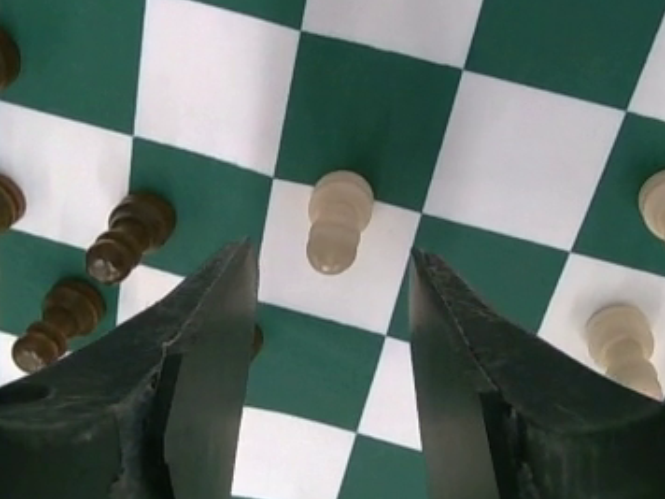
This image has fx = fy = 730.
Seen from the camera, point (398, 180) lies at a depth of 174 mm.
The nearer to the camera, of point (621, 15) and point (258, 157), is point (621, 15).
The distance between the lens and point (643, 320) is 180 mm.
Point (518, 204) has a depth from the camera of 172 mm.
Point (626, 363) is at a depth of 167 mm.
